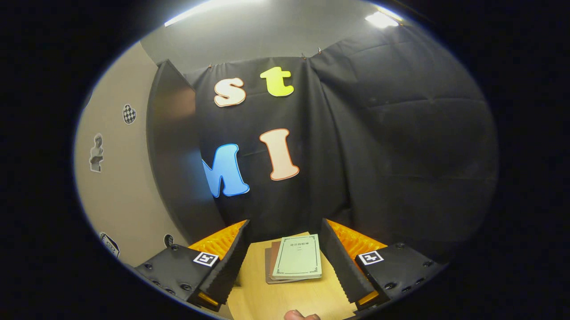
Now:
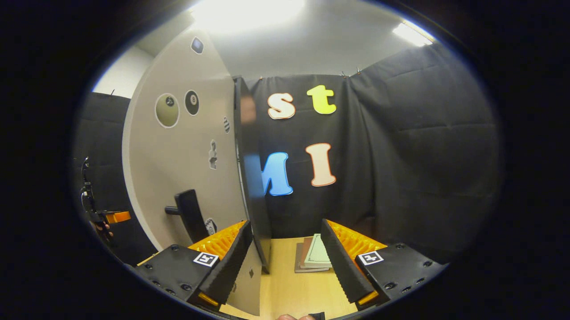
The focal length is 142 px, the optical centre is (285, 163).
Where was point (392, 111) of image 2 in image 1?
[359, 87]
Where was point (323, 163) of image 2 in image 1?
[282, 152]
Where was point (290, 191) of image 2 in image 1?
[246, 189]
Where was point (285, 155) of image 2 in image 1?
[235, 147]
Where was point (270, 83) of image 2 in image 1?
[220, 70]
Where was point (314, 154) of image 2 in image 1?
[270, 142]
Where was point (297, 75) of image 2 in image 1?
[251, 60]
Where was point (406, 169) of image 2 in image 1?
[383, 152]
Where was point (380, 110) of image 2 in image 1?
[345, 87]
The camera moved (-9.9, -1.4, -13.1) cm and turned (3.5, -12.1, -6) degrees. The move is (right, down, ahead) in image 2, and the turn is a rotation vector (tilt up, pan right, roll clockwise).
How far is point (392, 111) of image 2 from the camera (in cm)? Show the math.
In image 1: (359, 87)
Lens distortion: too large to triangulate
Estimated depth ≈ 61.6 cm
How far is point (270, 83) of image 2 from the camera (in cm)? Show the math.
In image 1: (220, 70)
Lens distortion: too large to triangulate
Estimated depth ≈ 96.6 cm
